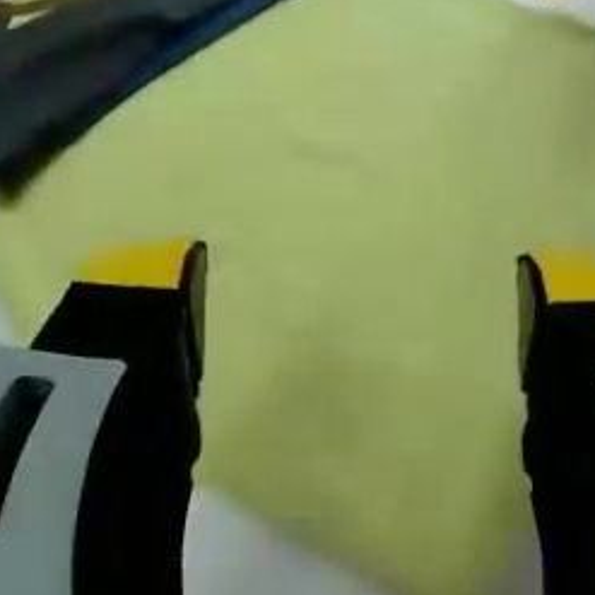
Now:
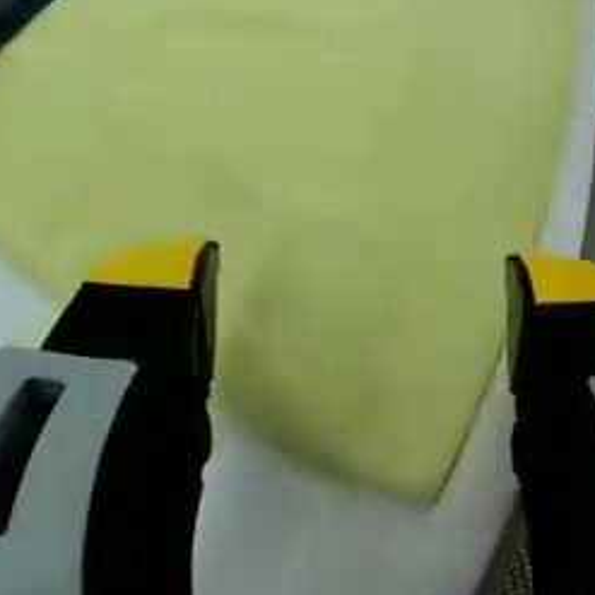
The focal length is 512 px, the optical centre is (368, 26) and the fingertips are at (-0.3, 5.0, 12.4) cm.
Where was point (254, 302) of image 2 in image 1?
[282, 408]
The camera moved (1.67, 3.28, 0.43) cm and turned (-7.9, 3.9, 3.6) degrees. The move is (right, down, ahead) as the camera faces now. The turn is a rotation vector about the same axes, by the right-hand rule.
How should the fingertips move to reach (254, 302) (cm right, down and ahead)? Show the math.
Same point in image 1: (282, 408)
Lens distortion: too large to triangulate
Depth by eye ≈ 13.6 cm
Right of the camera ≈ -3.5 cm
Down from the camera ≈ 8.4 cm
Offset = (right, down, depth) - fingertips = (-3.5, 8.4, 13.6) - (-0.3, 5.0, 12.4) = (-3.2, 3.4, 1.2) cm
Between the fingers? no
